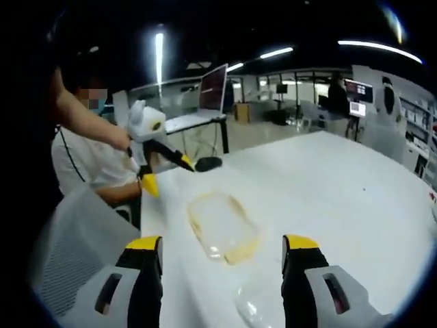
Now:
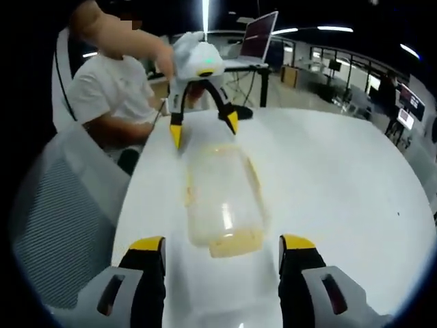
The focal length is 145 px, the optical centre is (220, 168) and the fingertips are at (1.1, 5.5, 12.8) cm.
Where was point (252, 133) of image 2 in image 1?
[226, 176]
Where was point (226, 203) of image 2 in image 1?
[224, 229]
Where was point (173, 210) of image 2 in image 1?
[188, 243]
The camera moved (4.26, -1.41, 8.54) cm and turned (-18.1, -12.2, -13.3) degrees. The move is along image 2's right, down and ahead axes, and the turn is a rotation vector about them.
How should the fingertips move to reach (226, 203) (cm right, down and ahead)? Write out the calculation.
In image 1: (224, 229)
Lens distortion: too large to triangulate
Estimated depth ~ 20.4 cm
Right of the camera = (x - centre x) * depth / focal length = (226 - 220) * 20.4 / 145 = 0.8 cm
Down from the camera = (y - centre y) * depth / focal length = (203 - 168) * 20.4 / 145 = 4.9 cm
Offset = (right, down, depth) - fingertips = (0.8, 4.9, 20.4) - (1.1, 5.5, 12.8) = (-0.3, -0.6, 7.6) cm
Between the fingers? no
